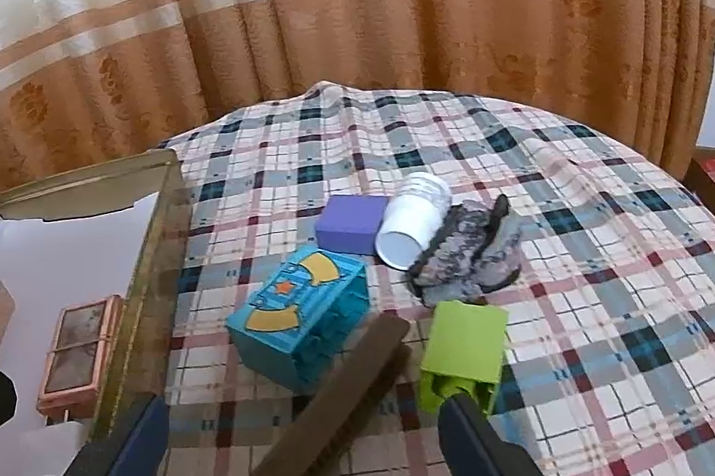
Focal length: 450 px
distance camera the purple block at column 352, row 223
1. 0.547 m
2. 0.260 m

2. 0.260 m

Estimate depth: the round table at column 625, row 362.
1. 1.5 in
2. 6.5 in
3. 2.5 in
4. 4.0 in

2. 6.5 in

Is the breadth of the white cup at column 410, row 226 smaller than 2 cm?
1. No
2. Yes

1. No

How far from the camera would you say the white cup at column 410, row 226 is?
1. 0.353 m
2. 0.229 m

2. 0.229 m

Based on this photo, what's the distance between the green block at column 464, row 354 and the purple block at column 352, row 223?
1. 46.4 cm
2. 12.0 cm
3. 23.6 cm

2. 12.0 cm

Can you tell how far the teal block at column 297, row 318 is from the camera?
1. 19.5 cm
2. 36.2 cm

1. 19.5 cm

